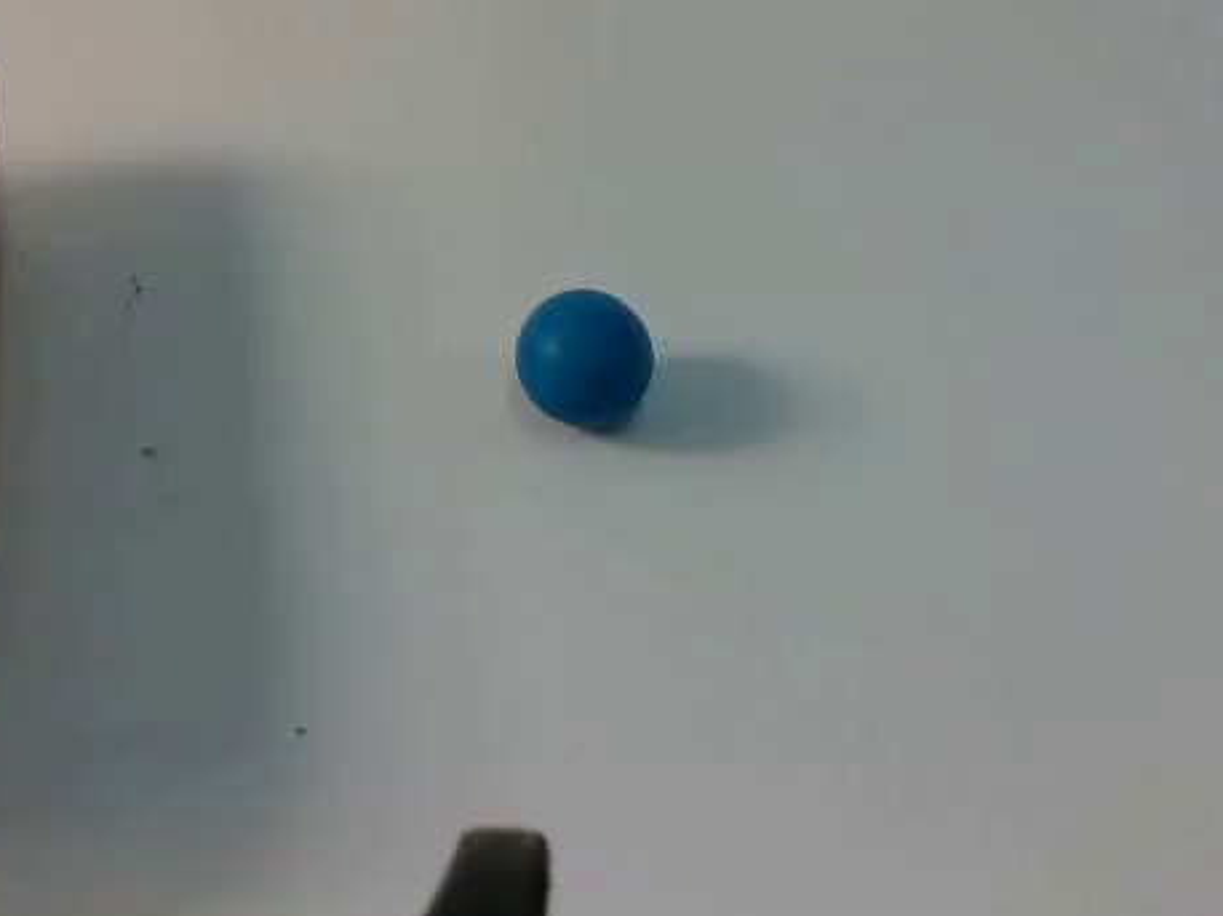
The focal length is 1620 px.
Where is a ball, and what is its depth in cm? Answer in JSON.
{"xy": [588, 359], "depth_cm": 49.6}
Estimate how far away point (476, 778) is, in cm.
44.3
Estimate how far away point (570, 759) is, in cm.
44.6
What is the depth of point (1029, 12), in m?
0.666
